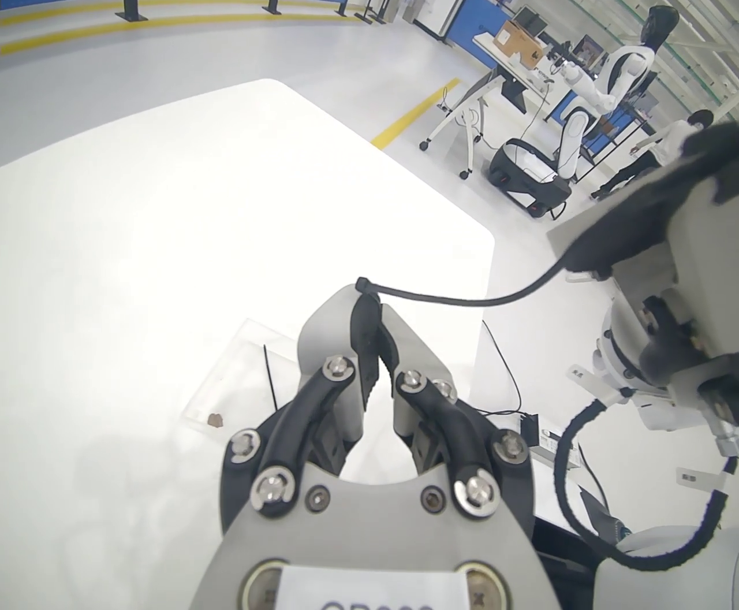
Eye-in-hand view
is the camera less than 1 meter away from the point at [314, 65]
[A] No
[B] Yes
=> A
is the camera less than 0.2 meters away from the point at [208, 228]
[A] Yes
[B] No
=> B
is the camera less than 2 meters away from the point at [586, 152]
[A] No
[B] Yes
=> A
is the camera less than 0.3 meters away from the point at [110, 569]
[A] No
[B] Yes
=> B
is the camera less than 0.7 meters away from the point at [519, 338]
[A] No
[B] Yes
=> A
